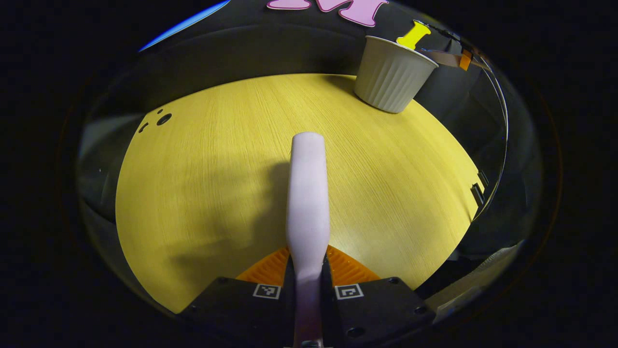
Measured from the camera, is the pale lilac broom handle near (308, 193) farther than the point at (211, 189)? No.
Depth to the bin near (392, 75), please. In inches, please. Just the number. 10.1
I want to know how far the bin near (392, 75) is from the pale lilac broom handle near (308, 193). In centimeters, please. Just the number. 38.8
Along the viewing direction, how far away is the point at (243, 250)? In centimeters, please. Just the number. 16.0
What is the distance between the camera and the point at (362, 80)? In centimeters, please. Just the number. 33.9
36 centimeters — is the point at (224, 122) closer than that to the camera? Yes.
